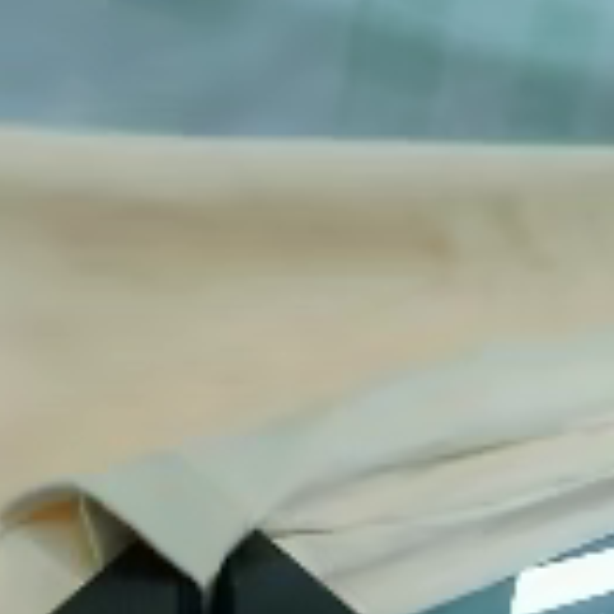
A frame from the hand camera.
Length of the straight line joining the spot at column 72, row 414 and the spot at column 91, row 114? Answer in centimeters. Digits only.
6.7
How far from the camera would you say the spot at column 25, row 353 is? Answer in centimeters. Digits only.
24.2
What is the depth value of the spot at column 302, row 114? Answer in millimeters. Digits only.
290
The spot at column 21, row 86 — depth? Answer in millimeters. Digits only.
229
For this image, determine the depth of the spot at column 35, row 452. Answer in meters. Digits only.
0.246
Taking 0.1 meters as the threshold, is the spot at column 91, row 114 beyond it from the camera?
Yes.
